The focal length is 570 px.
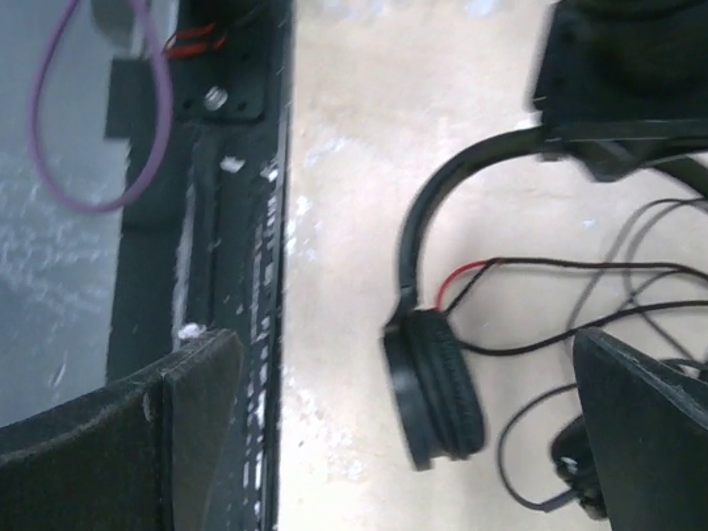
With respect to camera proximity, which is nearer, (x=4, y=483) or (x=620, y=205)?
(x=4, y=483)

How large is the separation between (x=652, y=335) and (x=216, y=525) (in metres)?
0.337

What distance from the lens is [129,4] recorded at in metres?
0.459

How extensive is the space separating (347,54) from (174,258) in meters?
0.203

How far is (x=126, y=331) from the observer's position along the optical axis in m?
0.417

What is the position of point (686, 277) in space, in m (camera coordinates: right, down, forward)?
(0.248, 0.009, 0.402)

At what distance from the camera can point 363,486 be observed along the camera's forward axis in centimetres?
39.6

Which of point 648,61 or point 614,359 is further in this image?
point 648,61

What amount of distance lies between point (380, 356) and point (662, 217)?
23.7 cm

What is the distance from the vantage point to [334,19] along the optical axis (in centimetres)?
45.5

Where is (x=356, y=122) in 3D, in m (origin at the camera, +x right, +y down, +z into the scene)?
(0.003, -0.108, 0.440)

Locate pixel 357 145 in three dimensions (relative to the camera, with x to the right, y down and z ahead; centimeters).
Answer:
(0.4, -9.1, 43.7)

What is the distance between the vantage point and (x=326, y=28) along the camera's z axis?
454 millimetres

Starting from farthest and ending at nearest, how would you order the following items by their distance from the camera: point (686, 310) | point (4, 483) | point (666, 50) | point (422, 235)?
1. point (686, 310)
2. point (422, 235)
3. point (666, 50)
4. point (4, 483)

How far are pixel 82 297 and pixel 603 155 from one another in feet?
1.178

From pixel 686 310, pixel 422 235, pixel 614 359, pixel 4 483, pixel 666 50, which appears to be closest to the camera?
pixel 4 483

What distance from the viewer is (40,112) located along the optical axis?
449 mm

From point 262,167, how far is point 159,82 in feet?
0.331

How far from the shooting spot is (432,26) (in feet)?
1.469

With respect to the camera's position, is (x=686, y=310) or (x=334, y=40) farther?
(x=334, y=40)

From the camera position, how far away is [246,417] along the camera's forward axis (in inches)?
16.01

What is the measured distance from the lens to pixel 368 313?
1.363ft

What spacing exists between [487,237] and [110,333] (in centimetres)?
27.8
